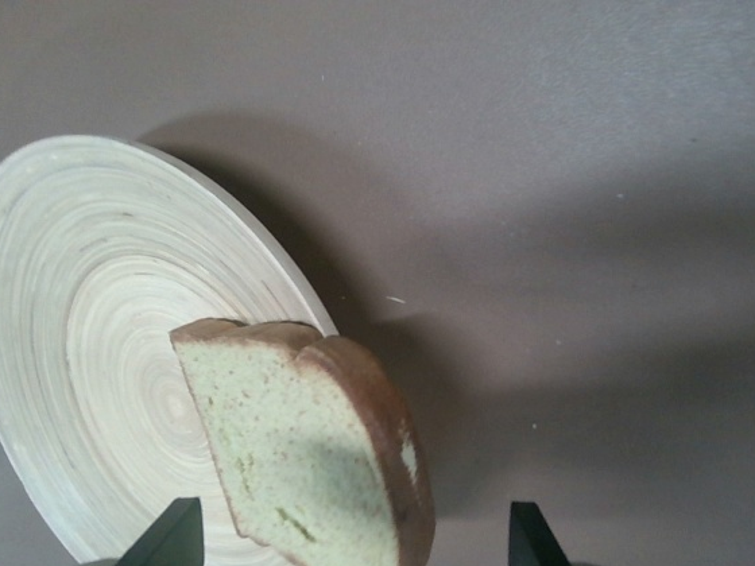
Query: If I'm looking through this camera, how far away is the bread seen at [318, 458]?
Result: In camera coordinates, the bread seen at [318, 458] has a depth of 19.7 cm.
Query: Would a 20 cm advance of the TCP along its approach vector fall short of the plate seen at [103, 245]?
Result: No.
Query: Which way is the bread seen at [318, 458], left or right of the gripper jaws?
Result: Relative to my fingers, the bread seen at [318, 458] is on my left.
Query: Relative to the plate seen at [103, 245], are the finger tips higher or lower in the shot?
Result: In the shot, the finger tips appear lower than the plate seen at [103, 245].
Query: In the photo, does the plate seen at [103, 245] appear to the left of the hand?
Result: Yes.
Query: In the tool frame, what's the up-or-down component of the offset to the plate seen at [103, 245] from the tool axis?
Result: In tool coordinates, the vertical delta from the gripper's pointing axis to the plate seen at [103, 245] is 8.9 cm up.
